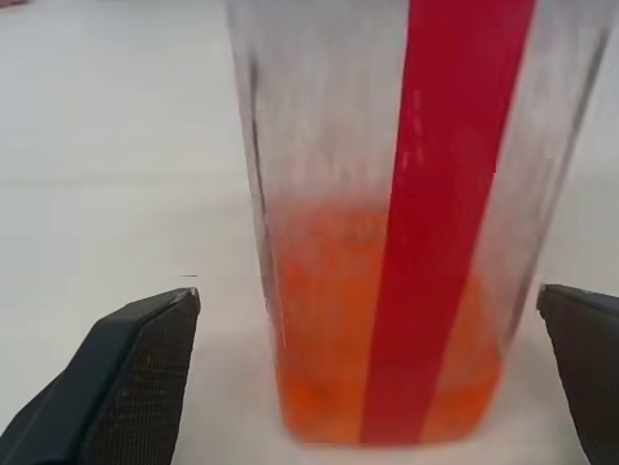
Can you tell if pixel <543, 205> is more than 0.03 metres away from the camera?
[1] Yes
[2] No
Answer: [1]
Pixel <387, 253> — depth?
[1] 0.15 metres
[2] 0.69 metres
[3] 0.32 metres
[4] 0.07 metres
Answer: [4]
What's the depth of pixel <580, 292> in this frame?
[1] 0.13 metres
[2] 0.09 metres
[3] 0.06 metres
Answer: [2]
What depth does the camera see pixel <73, 400> at?
[1] 0.03 metres
[2] 0.06 metres
Answer: [2]
Can you tell how far pixel <296, 350> is from the camera?
[1] 0.14 metres
[2] 0.08 metres
[3] 0.04 metres
Answer: [2]
Please tell me the depth of pixel <458, 248> as seen from the camera.
[1] 0.11 metres
[2] 0.07 metres
Answer: [2]
Please tell me the depth of pixel <418, 360> as seen from the camera.
[1] 0.08 metres
[2] 0.03 metres
[3] 0.04 metres
[4] 0.05 metres
Answer: [1]
